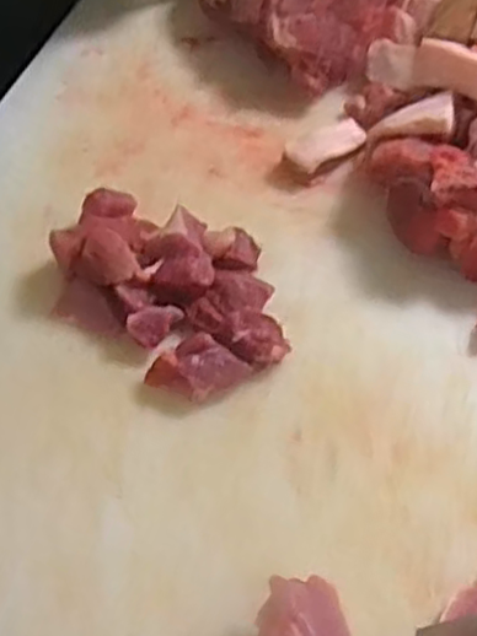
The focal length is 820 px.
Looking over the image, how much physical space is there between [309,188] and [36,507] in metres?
0.382

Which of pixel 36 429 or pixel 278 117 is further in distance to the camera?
pixel 278 117

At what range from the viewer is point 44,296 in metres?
0.728

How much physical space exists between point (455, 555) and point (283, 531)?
125 millimetres

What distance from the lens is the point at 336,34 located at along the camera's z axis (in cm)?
82.1

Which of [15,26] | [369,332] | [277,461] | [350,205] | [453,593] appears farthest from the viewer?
[15,26]

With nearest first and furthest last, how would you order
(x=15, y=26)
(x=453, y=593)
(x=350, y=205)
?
(x=453, y=593) → (x=350, y=205) → (x=15, y=26)

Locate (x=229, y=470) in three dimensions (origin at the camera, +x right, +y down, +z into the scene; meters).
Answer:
(-0.007, 0.116, 0.615)

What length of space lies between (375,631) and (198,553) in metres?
0.137

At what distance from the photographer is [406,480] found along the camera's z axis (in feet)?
1.979

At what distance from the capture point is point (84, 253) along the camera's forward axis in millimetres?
690

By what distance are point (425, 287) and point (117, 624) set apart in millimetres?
374

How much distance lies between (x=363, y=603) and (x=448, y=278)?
0.973 feet

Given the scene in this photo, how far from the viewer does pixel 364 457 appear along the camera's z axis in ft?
2.025

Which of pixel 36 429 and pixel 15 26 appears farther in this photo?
pixel 15 26

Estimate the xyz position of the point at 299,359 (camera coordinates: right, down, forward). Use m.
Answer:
(0.050, 0.034, 0.673)

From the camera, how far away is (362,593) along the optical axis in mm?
561

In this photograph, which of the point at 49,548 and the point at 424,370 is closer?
the point at 49,548

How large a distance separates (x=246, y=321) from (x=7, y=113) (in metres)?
0.387

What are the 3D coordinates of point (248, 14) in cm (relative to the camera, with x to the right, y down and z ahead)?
(1.1, -29.7, 84.3)

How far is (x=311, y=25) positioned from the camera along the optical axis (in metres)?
0.806

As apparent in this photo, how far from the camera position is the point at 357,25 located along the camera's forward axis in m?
0.839

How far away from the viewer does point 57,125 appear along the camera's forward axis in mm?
864
